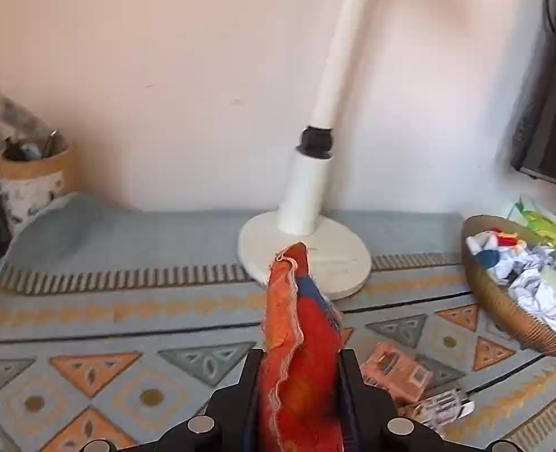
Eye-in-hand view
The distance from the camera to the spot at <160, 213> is 44.0 cm.
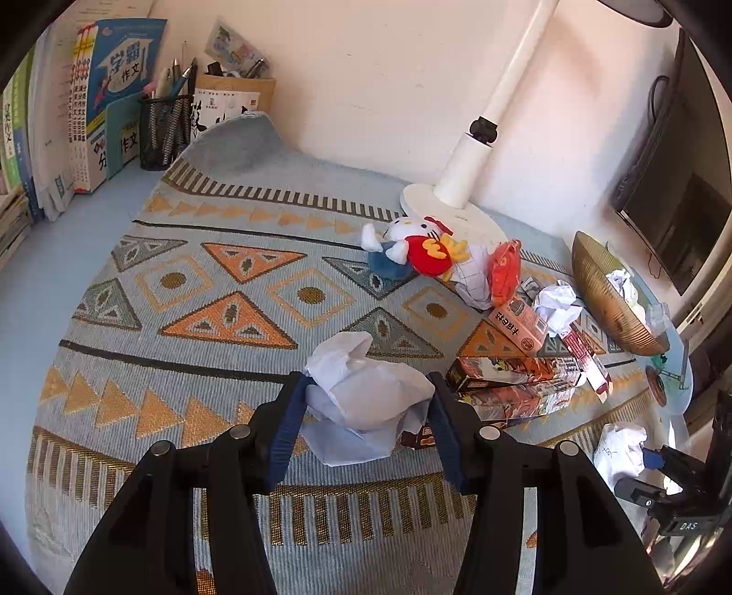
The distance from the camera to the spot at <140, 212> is 19.0 cm.
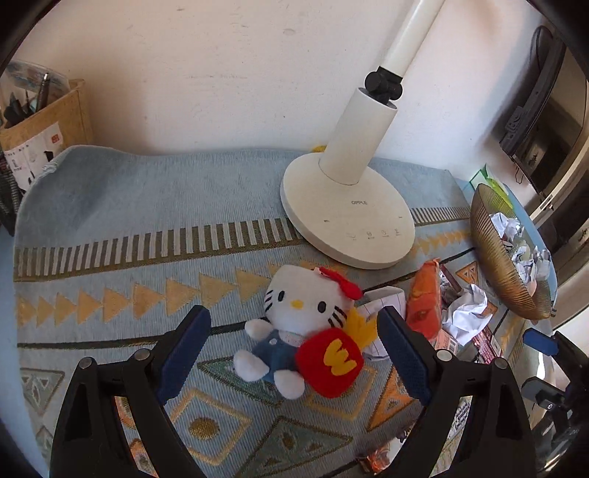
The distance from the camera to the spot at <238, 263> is 17.1 cm.
